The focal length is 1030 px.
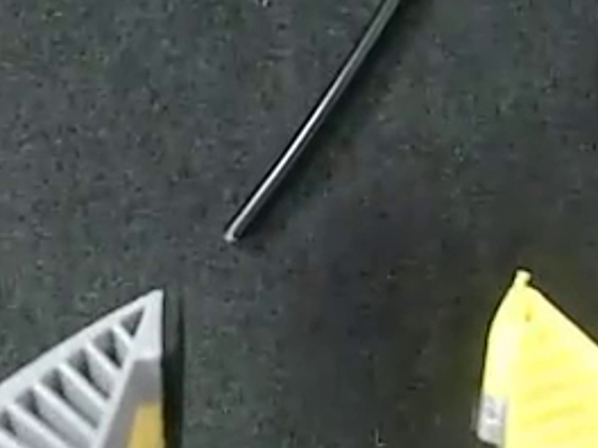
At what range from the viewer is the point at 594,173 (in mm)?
166

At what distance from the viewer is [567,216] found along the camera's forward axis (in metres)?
0.17

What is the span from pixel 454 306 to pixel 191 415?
1.76 inches

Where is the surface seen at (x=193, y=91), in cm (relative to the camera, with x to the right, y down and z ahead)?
(-1.8, -2.2, 17.3)

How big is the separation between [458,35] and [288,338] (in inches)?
2.25

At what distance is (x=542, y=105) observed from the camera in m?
0.17

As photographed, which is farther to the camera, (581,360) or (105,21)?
(105,21)

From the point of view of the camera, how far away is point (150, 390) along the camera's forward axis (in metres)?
0.11

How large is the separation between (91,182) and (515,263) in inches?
2.76

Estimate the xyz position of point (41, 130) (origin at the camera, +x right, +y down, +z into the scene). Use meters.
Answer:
(-0.044, -0.016, 0.173)

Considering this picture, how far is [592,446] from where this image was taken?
0.343 ft

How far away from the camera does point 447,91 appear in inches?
6.69

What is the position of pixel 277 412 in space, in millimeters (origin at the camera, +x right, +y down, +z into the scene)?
(-3, 30, 163)

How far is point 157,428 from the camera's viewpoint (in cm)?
11.4

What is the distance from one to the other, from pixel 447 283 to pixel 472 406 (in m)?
0.02

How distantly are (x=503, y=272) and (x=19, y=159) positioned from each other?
8.2 cm

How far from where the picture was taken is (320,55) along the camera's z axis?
0.17m

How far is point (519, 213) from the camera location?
16.6 centimetres

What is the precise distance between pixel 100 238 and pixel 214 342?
2.6 cm

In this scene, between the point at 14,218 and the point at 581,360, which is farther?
the point at 14,218
